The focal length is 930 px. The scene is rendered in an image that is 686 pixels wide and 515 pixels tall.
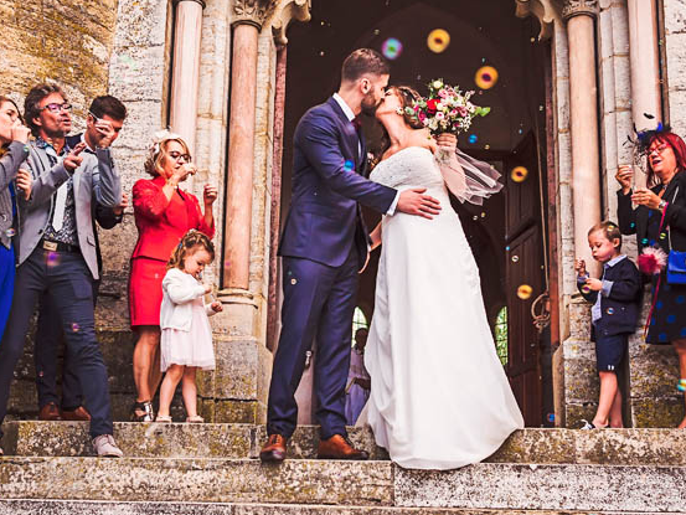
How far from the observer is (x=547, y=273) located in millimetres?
7651

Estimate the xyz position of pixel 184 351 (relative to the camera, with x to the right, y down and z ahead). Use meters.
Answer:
(-0.92, 0.55, 5.37)

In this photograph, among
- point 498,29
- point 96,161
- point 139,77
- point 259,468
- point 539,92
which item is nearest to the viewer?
point 259,468

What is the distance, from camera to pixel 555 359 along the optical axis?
677cm

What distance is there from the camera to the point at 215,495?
3947 millimetres

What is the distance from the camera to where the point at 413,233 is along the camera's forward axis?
14.3 feet

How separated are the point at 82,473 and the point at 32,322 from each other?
86.9 inches

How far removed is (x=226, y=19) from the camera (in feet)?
24.1

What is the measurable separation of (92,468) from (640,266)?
3462mm

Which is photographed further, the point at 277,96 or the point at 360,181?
the point at 277,96

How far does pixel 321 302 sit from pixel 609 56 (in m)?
3.85

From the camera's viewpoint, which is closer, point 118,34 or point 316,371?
point 316,371

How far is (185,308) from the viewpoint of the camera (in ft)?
17.9

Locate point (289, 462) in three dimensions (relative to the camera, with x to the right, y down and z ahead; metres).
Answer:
(-0.23, 0.89, 3.99)

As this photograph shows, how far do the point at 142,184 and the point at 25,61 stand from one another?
1.69 metres

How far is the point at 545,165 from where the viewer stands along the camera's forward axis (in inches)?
320

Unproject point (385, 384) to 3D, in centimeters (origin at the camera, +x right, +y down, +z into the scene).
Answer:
(20, 59, 430)

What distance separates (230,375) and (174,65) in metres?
2.48

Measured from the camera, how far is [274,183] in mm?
7810

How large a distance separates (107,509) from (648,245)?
11.8 ft

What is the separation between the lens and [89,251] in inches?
196

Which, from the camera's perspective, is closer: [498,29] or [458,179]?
[458,179]

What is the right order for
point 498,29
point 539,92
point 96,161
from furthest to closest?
point 498,29
point 539,92
point 96,161
